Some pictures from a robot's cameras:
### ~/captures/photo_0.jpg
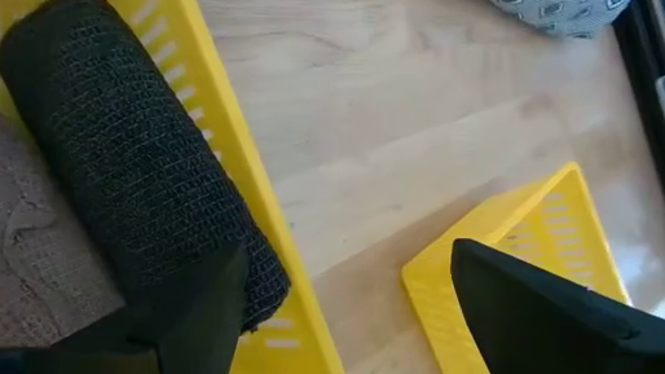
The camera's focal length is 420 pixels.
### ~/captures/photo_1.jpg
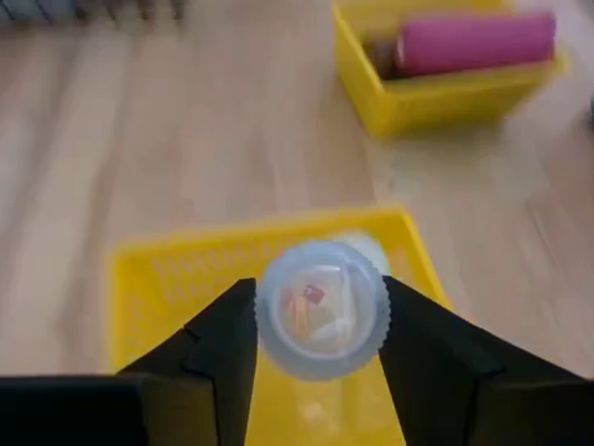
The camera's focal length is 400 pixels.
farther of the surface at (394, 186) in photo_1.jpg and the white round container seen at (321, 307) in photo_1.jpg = surface at (394, 186) in photo_1.jpg
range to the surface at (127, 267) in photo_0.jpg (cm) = 11
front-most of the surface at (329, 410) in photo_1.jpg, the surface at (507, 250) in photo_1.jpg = surface at (329, 410) in photo_1.jpg
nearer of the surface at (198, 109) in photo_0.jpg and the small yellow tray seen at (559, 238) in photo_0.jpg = surface at (198, 109) in photo_0.jpg
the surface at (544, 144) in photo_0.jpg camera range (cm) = 33
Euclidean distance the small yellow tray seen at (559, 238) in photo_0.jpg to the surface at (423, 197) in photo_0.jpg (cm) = 8
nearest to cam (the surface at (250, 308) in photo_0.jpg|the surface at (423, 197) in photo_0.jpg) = surface at (250, 308) in photo_0.jpg
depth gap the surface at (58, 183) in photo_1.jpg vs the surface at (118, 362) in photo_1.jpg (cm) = 11
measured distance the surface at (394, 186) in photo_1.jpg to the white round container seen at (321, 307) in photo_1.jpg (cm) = 22
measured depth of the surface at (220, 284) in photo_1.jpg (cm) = 22
